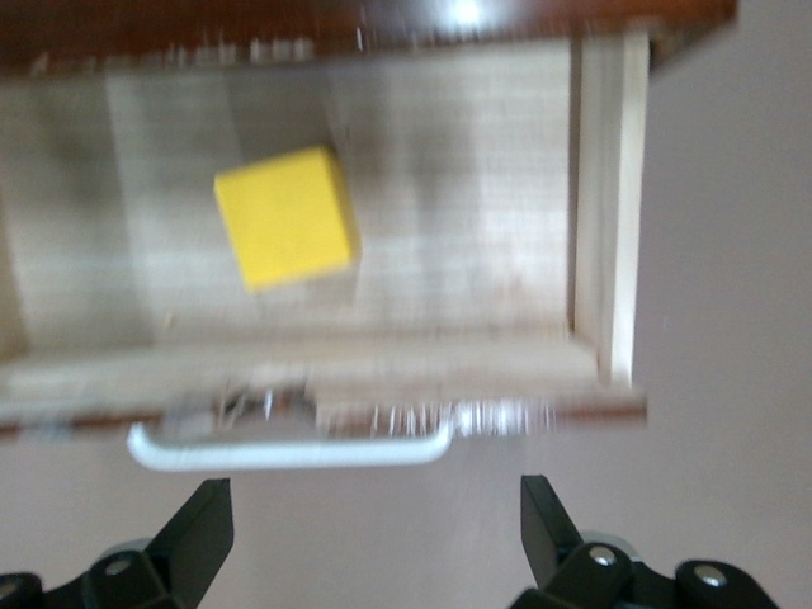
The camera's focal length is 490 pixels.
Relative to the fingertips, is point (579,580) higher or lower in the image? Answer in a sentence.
In the image, point (579,580) appears lower than the fingertips.
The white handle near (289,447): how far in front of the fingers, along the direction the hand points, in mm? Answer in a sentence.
Measured along the approach axis, the fingertips are short of the white handle near (289,447) by 87mm.
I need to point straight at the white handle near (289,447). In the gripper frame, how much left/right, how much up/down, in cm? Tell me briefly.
Move 5.0cm to the left and 2.3cm down.
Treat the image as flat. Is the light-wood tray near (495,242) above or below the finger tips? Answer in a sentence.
The light-wood tray near (495,242) appears above the finger tips in the image.
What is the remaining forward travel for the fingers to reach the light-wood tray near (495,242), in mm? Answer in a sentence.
In the pointing direction, the distance still to close between the jaws and the light-wood tray near (495,242) is 106mm.
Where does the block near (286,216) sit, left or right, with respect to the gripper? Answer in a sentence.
To bring the tool in line with the block near (286,216), nudge it left.
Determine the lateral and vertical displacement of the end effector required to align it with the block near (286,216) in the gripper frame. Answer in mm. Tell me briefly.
Move the gripper 41mm to the left and 92mm up.
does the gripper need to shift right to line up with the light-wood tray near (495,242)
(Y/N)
Y.
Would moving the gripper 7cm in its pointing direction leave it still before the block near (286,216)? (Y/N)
N.
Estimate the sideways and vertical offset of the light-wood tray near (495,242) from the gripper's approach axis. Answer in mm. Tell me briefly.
The gripper should go 57mm to the right and 82mm up.
